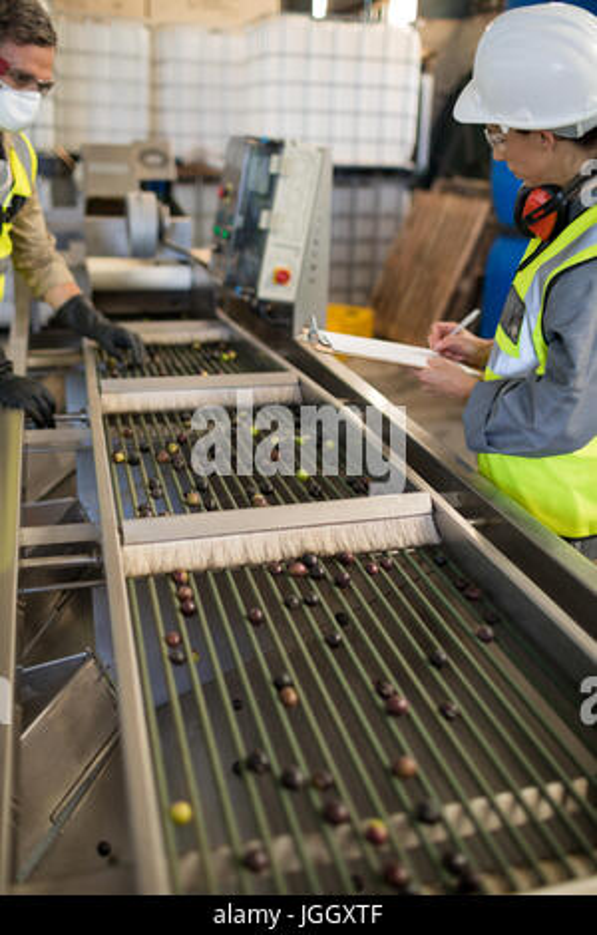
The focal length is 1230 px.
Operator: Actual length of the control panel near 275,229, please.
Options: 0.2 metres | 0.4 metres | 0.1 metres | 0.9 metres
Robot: 0.4 metres
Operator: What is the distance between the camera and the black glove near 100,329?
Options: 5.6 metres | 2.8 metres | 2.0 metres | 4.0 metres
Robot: 2.8 metres
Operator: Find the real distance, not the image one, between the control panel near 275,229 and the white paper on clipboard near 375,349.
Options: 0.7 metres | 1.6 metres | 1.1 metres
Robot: 0.7 metres
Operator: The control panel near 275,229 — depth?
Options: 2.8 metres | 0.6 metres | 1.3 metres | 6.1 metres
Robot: 2.8 metres
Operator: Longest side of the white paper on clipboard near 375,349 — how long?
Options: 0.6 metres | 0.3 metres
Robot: 0.3 metres
